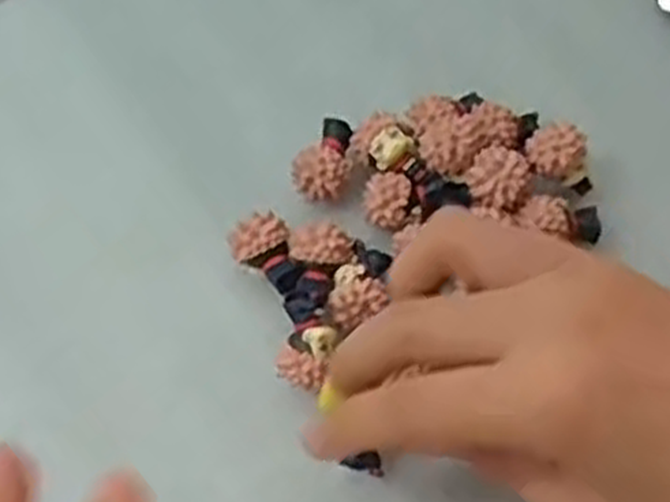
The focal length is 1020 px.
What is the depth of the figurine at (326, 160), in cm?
35.9
